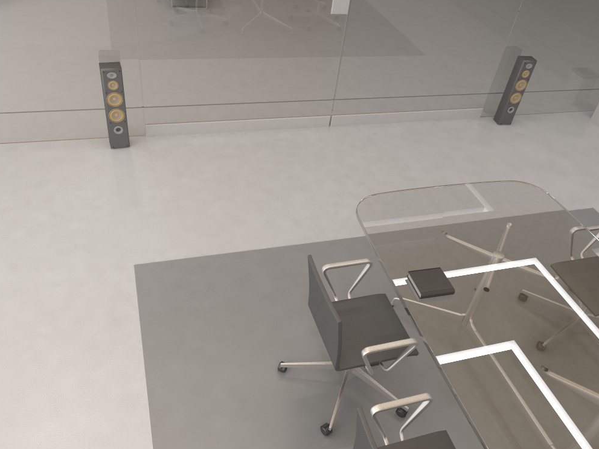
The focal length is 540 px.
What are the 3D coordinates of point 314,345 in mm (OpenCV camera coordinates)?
(87, 714, 3159)

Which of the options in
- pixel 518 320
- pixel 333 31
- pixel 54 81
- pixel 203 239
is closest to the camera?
pixel 518 320

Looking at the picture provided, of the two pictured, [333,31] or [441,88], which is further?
[441,88]

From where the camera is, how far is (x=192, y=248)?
368 cm

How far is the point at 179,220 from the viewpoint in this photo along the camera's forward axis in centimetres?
388

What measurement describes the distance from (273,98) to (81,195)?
1.86m

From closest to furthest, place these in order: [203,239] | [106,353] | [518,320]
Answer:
[518,320]
[106,353]
[203,239]

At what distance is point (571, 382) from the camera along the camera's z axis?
227 cm

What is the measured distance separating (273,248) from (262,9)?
1.94 meters

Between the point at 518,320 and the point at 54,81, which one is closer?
the point at 518,320

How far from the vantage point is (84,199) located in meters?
3.94

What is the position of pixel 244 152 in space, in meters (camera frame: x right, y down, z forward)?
(-0.47, -0.63, 4.66)

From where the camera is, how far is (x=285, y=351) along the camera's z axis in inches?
122

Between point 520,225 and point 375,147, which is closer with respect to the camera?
point 520,225

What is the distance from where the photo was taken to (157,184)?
13.7 feet

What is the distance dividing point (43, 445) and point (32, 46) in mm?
2837

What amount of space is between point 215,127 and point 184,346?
2.35m

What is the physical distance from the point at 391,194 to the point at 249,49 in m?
2.03

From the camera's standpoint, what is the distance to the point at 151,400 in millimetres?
2777

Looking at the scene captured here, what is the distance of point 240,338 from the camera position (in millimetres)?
3138

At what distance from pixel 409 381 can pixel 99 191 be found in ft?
8.55

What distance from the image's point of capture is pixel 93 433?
262 cm

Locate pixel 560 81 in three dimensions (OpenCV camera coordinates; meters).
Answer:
(2.78, -1.53, 5.69)
